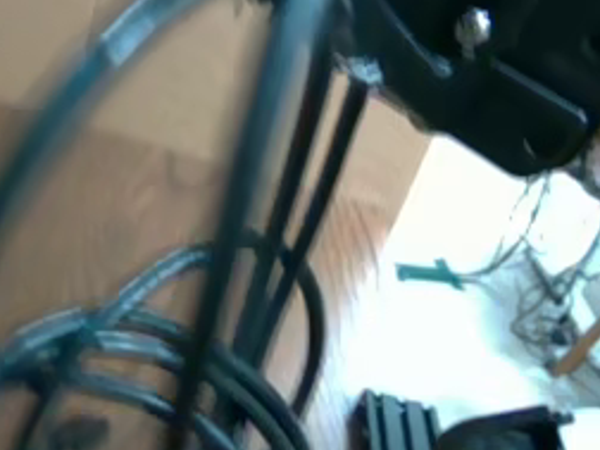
the surface at [163, 182] observed depth: 34 inches.
front-most of the surface at [155, 101], the surface at [98, 270]: The surface at [98, 270].
sensor-to-surface at [377, 165] distance: 38 inches.
point-to-point distance the surface at [363, 189]–the surface at [520, 17]: 32 inches.
farther item, the surface at [353, 396] vs the surface at [363, 189]: The surface at [363, 189].
depth reading for the surface at [520, 17]: 7 inches.
